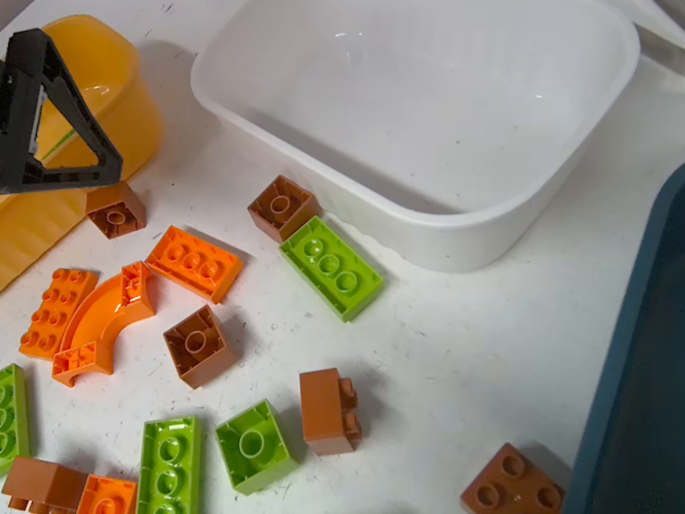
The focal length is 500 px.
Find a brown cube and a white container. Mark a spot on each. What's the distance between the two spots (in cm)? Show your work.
Brown cube: at (328, 392), depth ≈ 24.1 cm
White container: at (427, 82), depth ≈ 35.6 cm
Gap across the image ≈ 20.0 cm
Depth gap = 35.6 - 24.1 = 11.5 cm
Distance = √(gap across the image² + depth gap²) = √(20.0² + 11.5²) = 23.1 cm
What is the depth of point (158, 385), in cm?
31.0
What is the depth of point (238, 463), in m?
0.25
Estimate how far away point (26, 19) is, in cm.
62.1
